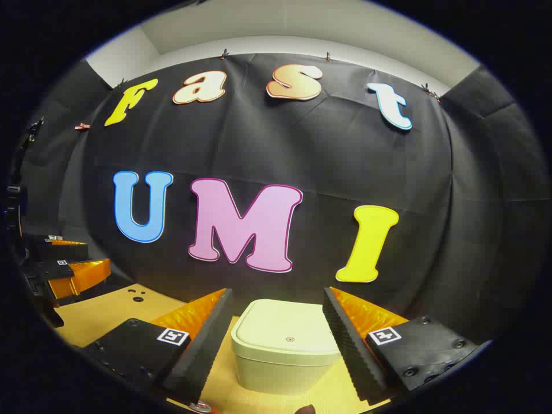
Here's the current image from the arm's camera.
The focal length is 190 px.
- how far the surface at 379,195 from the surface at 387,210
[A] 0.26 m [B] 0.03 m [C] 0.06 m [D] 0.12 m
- [C]
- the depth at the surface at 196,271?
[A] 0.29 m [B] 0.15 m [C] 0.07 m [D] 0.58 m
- [D]
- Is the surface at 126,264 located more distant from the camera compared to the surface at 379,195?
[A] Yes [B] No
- [A]
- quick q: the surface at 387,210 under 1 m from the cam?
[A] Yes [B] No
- [A]
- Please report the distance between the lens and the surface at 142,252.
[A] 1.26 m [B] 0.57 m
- [B]
